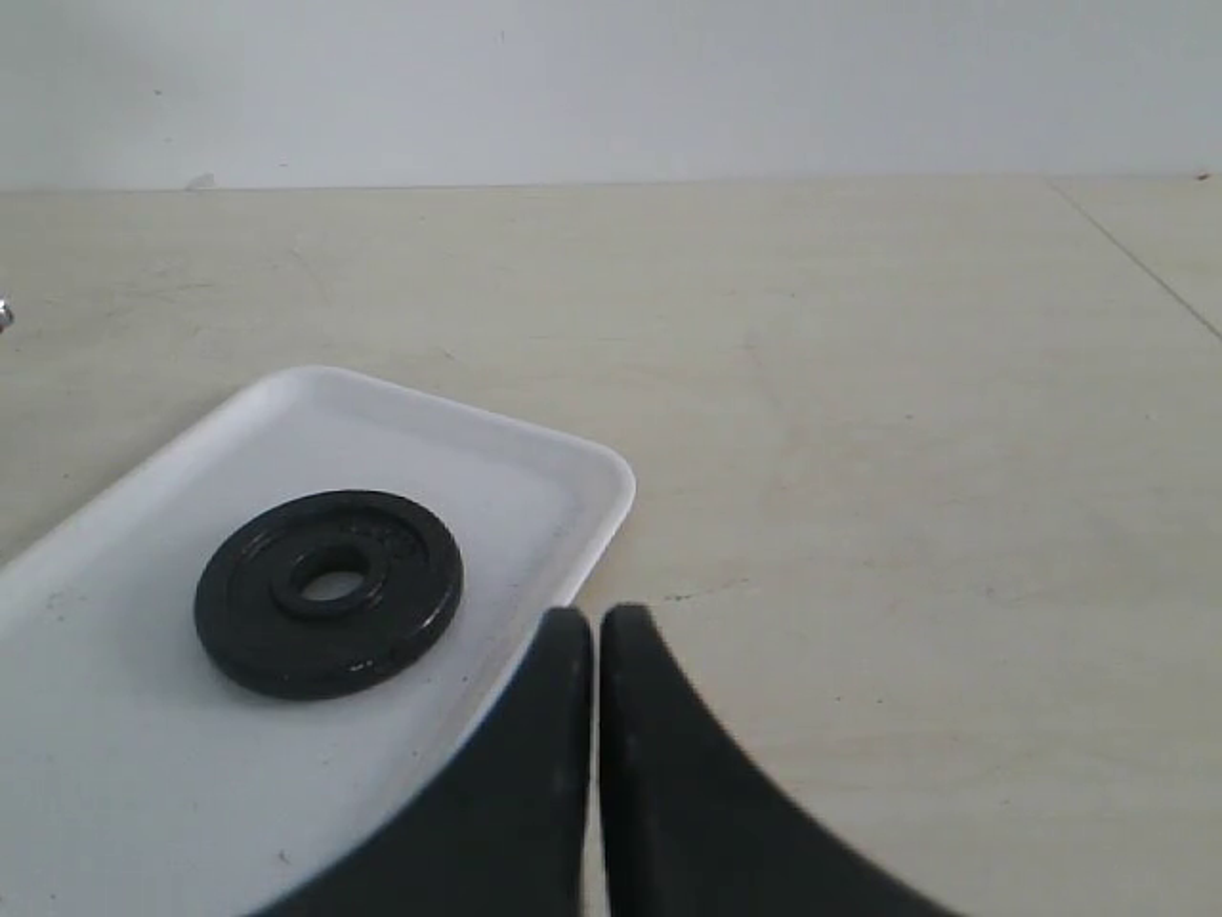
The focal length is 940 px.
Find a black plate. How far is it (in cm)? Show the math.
Position in the image: (329, 591)
Edges: (208, 654), (449, 534)
Apparent size = sqrt((449 - 208)**2 + (654 - 534)**2) = 269 px
Actual size ~ 9.1 cm
Depth = focal length * actual size / apparent size = 940 * 9.1 / 269 = 31.8 cm
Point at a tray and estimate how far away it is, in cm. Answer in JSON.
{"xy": [487, 480], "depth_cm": 40.7}
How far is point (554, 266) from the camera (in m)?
0.57
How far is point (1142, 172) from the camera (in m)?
0.68
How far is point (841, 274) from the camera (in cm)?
56.2
